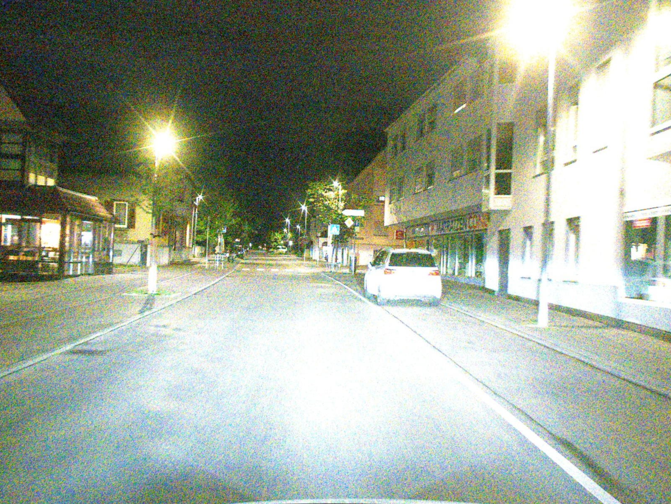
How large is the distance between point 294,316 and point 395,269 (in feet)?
13.2

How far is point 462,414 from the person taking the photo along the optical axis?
653 cm

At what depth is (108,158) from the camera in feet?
133

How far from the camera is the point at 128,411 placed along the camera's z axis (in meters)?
6.47

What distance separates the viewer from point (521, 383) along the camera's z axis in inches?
319

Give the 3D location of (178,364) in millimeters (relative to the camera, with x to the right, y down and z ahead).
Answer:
(-2104, 1441, 9077)

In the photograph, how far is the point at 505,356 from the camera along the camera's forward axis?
10.2 metres

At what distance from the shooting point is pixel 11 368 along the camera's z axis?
8.19 metres

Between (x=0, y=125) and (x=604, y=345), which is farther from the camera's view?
(x=0, y=125)

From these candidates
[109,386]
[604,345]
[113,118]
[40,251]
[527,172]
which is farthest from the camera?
[113,118]

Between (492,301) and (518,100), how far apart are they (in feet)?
22.1

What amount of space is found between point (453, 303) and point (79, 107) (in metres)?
34.0

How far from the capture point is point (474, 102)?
28489 mm

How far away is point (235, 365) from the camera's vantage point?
30.0 ft

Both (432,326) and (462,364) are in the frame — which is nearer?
(462,364)

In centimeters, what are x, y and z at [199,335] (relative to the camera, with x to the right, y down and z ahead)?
(-243, 142, 1211)

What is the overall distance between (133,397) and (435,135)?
29.4m

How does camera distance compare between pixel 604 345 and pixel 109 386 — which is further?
pixel 604 345

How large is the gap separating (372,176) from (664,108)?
2002 inches

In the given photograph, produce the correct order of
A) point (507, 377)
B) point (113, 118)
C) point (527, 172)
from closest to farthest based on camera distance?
point (507, 377), point (527, 172), point (113, 118)

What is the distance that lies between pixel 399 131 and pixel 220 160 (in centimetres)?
1186

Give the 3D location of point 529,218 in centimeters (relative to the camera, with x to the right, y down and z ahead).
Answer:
(593, -97, 2070)

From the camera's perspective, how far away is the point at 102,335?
37.9 feet
